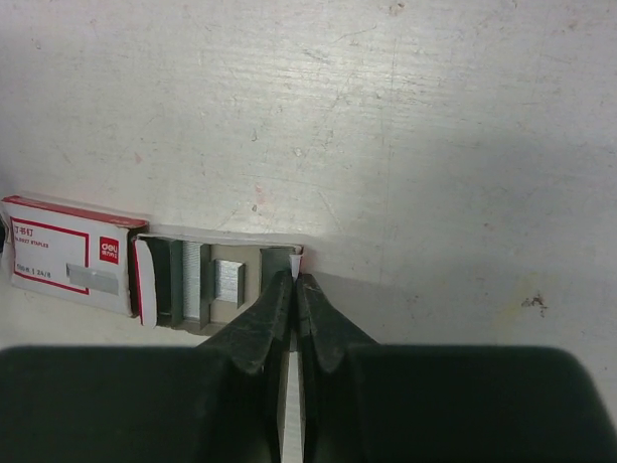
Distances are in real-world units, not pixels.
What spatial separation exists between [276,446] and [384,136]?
96mm

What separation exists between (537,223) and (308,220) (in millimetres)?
75

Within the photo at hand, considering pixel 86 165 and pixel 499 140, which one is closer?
pixel 499 140

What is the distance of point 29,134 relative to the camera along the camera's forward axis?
0.17m

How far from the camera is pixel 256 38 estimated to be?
135mm

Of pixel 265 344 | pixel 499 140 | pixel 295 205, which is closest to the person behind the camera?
pixel 265 344

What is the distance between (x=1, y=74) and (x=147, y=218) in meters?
0.09

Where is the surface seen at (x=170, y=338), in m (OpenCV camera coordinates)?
(-0.060, 0.047, 0.171)

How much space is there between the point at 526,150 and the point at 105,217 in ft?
0.51

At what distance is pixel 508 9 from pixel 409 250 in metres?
0.08

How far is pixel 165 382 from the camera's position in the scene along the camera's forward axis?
0.03m

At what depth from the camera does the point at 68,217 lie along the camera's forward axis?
159mm

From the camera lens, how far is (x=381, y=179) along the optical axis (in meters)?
0.14

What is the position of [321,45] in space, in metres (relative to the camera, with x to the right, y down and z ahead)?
(0.004, -0.061, 0.130)

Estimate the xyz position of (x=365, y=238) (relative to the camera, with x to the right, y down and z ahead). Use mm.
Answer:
(20, 2, 141)

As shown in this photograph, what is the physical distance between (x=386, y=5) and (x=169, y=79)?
8.0cm

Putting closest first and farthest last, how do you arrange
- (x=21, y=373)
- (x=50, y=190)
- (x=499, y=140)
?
(x=21, y=373), (x=499, y=140), (x=50, y=190)

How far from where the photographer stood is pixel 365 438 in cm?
3.5

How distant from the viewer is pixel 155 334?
0.17 metres

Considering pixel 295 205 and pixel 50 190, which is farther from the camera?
pixel 50 190

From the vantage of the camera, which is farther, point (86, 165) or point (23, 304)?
point (23, 304)

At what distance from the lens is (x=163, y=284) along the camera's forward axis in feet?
0.51

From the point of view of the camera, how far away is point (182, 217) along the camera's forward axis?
15.7 centimetres
